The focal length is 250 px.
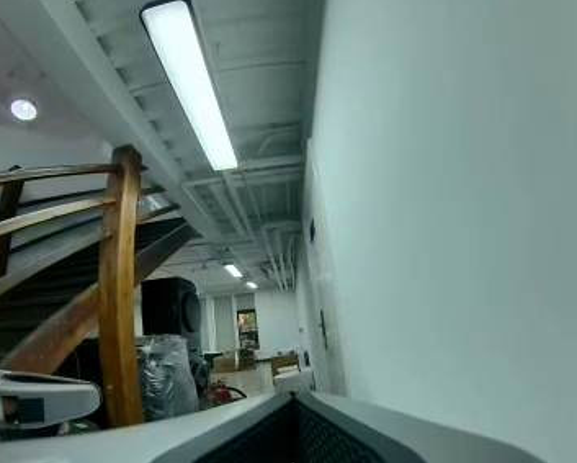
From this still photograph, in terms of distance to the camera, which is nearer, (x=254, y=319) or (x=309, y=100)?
(x=309, y=100)

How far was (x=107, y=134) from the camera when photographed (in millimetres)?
1380

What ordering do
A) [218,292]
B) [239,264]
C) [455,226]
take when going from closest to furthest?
[455,226] → [239,264] → [218,292]

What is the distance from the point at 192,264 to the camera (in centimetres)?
370.9

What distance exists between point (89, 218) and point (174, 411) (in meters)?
2.289

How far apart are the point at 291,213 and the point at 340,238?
1945 mm

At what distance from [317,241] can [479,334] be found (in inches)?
57.94

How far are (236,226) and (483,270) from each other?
2772 millimetres

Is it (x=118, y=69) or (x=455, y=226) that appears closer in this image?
(x=455, y=226)

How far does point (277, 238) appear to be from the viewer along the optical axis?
3.225 m

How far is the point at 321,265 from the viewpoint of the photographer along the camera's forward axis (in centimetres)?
168.9

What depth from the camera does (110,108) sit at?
47.73 inches

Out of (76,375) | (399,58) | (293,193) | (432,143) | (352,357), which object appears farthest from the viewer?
(293,193)

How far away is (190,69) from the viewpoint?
102.7 cm

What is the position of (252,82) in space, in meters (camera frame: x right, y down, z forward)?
(-0.225, -0.942, 1.486)

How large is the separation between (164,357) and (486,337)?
1.870m

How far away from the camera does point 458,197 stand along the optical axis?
1.000 feet

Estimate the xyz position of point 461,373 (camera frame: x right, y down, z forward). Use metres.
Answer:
(0.263, 0.205, 0.286)

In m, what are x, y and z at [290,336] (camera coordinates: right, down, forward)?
(0.023, 1.813, 4.048)

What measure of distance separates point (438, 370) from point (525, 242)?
0.909 ft

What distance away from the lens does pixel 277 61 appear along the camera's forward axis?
1.366 m

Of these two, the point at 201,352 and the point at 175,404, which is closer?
the point at 175,404

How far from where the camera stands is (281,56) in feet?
4.393
